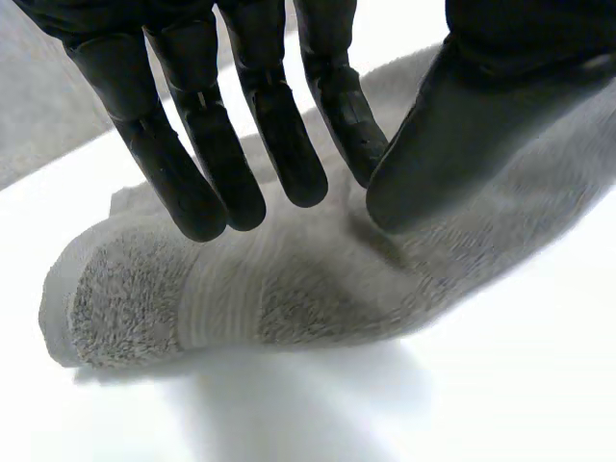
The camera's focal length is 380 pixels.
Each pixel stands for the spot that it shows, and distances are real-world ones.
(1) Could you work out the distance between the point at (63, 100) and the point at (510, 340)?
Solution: Around 630 millimetres
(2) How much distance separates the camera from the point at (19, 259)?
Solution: Around 396 millimetres
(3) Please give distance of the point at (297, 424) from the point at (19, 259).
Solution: Around 362 millimetres
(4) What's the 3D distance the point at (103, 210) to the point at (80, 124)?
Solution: Around 225 millimetres
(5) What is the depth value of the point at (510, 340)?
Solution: Around 209 millimetres
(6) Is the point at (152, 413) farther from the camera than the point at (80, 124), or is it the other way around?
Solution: The point at (80, 124)
